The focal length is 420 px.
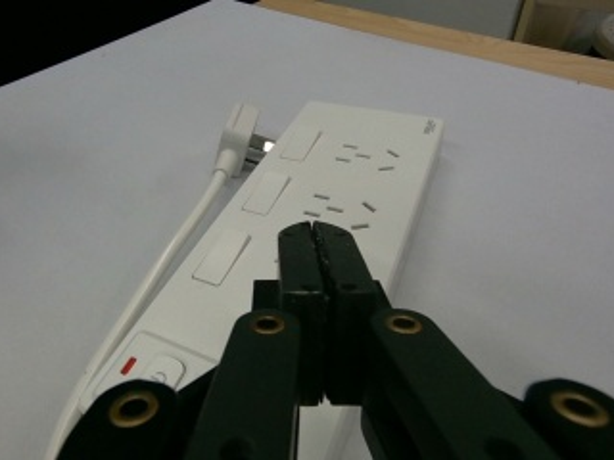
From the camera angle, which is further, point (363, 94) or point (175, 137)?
point (363, 94)

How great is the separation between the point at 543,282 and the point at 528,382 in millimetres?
51

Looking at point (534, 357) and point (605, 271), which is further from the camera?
point (605, 271)

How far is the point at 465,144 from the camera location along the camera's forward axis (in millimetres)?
269

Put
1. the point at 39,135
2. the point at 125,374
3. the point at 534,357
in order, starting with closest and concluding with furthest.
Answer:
the point at 125,374
the point at 534,357
the point at 39,135

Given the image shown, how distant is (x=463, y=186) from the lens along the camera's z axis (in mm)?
241

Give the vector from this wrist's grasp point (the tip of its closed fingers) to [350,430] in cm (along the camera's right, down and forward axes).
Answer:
(1.4, 6.0, 2.6)

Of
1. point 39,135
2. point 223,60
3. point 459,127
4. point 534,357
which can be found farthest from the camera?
point 223,60

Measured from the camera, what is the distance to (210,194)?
21.4 cm

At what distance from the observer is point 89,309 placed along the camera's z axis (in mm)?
191

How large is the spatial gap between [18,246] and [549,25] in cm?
165.9

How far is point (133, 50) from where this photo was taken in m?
0.413

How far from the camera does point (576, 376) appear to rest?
0.162 metres

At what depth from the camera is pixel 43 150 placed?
0.956 feet

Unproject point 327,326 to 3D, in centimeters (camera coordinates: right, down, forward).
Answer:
(0.3, 1.7, 7.5)

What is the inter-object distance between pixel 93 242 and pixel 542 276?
0.743 feet

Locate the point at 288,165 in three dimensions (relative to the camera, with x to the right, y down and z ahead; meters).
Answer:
(-0.010, -0.034, 0.221)

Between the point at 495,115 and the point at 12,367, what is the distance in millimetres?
313

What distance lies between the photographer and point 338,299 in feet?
0.238

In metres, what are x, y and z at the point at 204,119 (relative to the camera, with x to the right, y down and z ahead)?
(-0.077, -0.083, 0.309)

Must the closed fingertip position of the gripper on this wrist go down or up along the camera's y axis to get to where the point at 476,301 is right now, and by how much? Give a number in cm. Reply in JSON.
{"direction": "down", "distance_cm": 2.5}

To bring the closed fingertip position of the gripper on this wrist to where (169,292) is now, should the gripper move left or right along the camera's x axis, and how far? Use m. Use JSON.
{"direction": "left", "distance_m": 0.056}

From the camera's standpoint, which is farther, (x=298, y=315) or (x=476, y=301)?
(x=476, y=301)

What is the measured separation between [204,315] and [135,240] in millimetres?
89

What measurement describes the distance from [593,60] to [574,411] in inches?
16.71

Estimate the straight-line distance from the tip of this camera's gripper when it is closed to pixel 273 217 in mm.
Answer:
84

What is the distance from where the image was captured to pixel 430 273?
199mm
